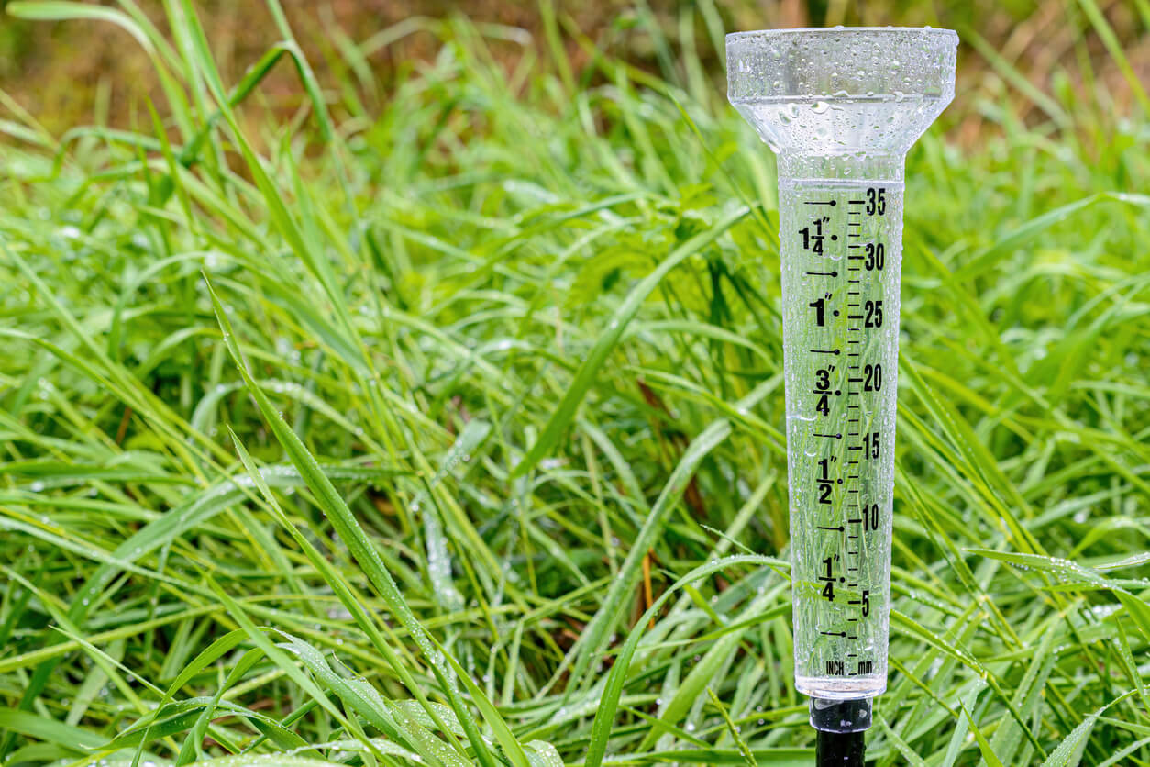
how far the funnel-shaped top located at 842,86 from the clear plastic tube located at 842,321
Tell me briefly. Just about 8.7 cm.
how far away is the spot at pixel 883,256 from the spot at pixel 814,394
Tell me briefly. Looks like 5.7 cm.
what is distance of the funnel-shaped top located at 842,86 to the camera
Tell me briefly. The camera is 52.2 cm from the funnel-shaped top located at 842,86.
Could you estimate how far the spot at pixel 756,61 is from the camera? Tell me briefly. About 53.5 cm from the camera.
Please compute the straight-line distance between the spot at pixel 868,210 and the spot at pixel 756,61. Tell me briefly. They're about 6.8 cm apart.
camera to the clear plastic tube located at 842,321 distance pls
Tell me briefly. Approximately 56.0 cm.
